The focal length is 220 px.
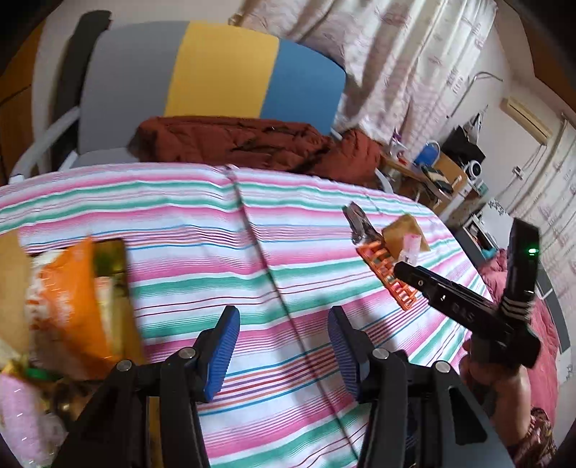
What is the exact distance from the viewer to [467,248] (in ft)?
6.164

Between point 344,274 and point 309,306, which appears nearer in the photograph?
point 309,306

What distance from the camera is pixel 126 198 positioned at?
24.8 centimetres

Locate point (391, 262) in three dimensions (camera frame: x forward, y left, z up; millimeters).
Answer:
(349, -188, -20)

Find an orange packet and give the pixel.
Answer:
[76,306]

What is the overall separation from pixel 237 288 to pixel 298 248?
0.110 metres

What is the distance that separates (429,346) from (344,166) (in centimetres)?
44.7

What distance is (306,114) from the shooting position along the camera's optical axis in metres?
0.846

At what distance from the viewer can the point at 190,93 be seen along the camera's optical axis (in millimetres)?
605

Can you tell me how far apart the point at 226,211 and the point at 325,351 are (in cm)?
23.0

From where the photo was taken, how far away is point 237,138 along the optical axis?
28.07 inches

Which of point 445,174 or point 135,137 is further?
point 445,174

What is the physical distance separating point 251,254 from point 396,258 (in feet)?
0.818

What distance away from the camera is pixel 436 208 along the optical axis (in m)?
1.847

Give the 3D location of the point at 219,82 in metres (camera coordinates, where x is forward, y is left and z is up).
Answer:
(0.618, 0.237, 0.625)

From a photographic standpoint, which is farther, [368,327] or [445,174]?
[445,174]

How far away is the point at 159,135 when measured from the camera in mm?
523

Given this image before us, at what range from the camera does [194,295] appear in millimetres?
204
